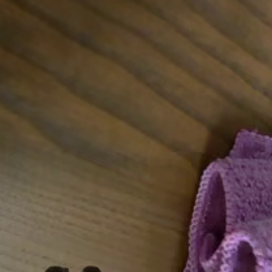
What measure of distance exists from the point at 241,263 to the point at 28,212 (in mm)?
77

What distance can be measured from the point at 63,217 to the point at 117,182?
0.083 ft

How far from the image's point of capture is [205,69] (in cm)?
16.8

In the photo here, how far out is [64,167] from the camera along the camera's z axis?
157 millimetres

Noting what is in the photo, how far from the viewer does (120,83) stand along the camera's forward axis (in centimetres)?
15.6

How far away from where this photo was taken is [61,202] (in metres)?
0.160

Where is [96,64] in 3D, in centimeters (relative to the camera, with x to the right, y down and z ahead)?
(-1.4, -2.6, 15.1)

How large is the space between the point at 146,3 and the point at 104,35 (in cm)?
1.9

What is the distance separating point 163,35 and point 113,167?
2.06 inches

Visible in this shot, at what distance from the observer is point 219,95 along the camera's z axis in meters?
0.174

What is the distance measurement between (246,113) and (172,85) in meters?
0.037

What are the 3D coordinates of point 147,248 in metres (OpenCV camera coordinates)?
(0.004, 0.047, 0.181)

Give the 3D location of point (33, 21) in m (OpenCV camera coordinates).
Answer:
(-0.035, -0.038, 0.138)

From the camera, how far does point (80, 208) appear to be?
0.537ft

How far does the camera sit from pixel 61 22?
14.2 centimetres

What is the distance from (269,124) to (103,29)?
0.084 meters

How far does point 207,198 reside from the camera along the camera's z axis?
0.570 ft

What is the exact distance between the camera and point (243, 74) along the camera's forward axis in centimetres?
17.6
